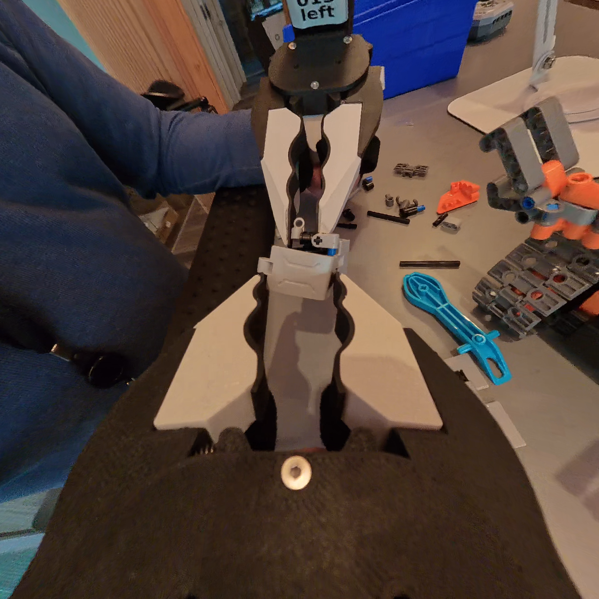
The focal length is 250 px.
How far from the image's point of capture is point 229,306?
0.103 meters

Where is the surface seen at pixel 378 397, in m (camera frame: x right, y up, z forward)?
(0.021, -0.027, 0.068)

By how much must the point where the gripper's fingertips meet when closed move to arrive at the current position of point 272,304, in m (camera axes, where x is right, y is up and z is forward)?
(-0.027, -0.020, 0.095)

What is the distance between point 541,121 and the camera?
10.7 cm

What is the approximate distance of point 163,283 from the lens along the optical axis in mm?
284

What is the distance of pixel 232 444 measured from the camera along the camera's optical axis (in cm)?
5.7

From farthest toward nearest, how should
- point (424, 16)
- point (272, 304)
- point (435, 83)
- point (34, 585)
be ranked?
point (435, 83), point (424, 16), point (272, 304), point (34, 585)

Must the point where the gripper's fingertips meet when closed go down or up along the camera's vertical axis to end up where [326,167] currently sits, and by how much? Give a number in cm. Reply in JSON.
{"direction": "up", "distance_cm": 7.2}

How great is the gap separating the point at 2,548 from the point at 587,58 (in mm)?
1959

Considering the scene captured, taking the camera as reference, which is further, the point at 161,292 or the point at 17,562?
the point at 17,562

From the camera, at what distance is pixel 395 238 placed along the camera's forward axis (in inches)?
9.81

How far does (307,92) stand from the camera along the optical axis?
0.583 ft

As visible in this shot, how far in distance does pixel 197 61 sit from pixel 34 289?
71.9 centimetres

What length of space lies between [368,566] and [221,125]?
405mm

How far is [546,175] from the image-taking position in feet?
0.358

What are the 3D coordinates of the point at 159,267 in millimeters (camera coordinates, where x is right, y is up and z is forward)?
(-159, 36, 285)

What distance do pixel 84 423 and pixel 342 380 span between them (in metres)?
0.277

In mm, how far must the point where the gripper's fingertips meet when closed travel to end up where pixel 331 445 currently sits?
114

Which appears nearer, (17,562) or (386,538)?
(386,538)

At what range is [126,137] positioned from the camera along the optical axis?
1.021 ft

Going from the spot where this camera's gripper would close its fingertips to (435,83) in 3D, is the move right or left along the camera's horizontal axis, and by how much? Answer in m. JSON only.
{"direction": "right", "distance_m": 0.216}

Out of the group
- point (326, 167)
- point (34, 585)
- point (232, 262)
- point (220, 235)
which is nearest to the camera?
point (34, 585)

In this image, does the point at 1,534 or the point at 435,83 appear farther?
the point at 1,534

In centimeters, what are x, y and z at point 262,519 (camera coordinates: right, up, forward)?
(-0.6, -3.8, 4.3)

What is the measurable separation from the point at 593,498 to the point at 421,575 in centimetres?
15.9

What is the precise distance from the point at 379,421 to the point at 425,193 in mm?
278

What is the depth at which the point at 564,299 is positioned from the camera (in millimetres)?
133
